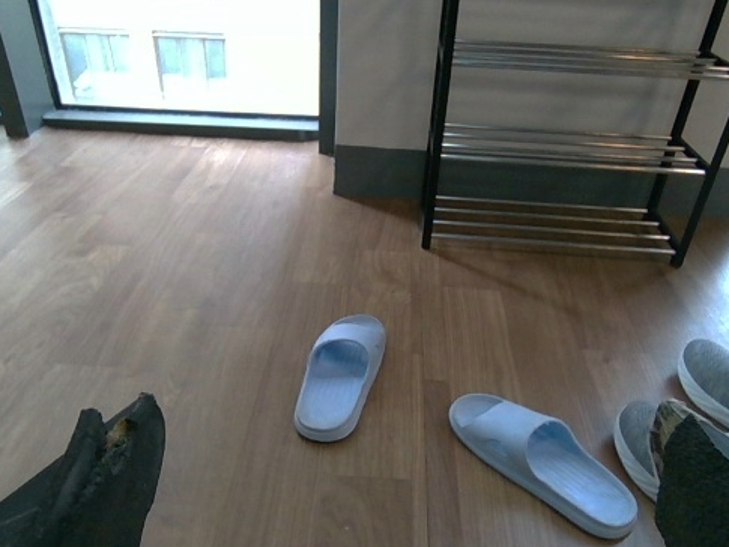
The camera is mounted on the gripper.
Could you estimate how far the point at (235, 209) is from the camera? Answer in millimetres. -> 1272 millimetres
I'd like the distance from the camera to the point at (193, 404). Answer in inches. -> 30.5 inches
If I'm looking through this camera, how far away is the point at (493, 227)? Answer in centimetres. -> 122.0 centimetres
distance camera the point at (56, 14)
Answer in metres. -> 1.833 metres
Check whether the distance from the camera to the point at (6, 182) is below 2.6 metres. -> yes
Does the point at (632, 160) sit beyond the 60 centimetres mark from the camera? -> yes
